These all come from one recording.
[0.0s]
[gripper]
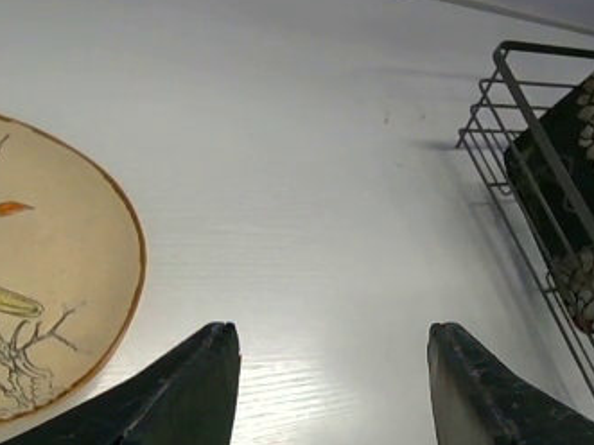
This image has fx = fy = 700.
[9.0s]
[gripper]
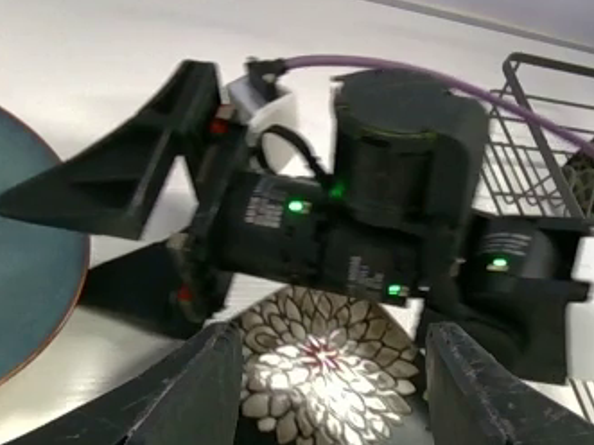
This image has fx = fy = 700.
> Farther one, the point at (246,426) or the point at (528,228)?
point at (246,426)
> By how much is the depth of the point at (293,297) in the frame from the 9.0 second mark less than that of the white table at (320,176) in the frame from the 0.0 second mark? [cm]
9.1
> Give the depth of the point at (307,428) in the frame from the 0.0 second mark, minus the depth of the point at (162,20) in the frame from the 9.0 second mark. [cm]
-17.2
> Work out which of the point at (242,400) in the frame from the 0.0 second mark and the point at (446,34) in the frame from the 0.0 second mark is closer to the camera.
point at (242,400) in the frame from the 0.0 second mark
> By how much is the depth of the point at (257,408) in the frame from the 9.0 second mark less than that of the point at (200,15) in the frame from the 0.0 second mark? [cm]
18.7
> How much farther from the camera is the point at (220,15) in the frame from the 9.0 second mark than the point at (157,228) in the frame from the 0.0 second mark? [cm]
16.9
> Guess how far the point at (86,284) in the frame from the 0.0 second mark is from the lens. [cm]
42.6
